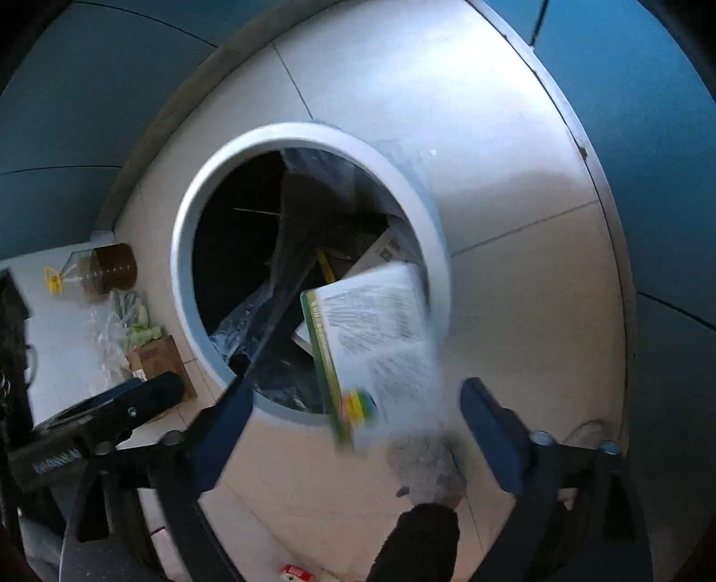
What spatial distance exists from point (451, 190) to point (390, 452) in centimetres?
46.9

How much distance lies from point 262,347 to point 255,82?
1.707ft

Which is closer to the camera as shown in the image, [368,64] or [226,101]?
[368,64]

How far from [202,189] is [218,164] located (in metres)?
0.026

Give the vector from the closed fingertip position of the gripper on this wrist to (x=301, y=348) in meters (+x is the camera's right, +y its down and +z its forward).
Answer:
(-0.058, 0.009, 0.158)

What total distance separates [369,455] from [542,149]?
0.643 m

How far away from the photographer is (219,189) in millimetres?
201

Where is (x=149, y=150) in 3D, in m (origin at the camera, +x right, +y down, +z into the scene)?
(-0.554, -0.413, 0.516)

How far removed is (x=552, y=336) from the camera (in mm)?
368

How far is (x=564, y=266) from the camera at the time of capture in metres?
0.339

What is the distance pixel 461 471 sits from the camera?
477 mm

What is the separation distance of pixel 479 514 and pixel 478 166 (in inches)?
28.81

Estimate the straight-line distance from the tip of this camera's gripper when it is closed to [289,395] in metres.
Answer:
0.146

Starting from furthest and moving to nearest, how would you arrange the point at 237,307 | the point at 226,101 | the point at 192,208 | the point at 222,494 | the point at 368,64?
the point at 222,494, the point at 226,101, the point at 368,64, the point at 237,307, the point at 192,208

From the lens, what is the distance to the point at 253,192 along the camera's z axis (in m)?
0.226

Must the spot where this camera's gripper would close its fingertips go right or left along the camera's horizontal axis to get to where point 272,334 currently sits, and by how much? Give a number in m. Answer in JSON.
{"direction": "left", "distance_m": 0.087}

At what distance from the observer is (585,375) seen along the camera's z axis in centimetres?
35.7

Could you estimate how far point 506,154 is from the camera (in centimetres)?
32.7

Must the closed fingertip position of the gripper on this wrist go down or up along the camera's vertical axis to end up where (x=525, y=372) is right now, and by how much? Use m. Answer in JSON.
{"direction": "down", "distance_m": 0.075}

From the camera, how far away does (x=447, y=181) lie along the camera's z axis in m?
0.367

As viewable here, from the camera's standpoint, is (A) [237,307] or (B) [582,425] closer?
(A) [237,307]

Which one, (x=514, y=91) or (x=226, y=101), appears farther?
(x=226, y=101)

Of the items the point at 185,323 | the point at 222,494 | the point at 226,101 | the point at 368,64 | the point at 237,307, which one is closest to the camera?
the point at 185,323

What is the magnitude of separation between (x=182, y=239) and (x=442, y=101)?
1.304 ft

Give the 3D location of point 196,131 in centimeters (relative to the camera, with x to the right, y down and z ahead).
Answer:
(-36.7, -39.7, 47.9)

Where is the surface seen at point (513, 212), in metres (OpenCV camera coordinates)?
(0.226, -0.133, 0.348)

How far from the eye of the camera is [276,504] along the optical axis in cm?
71.7
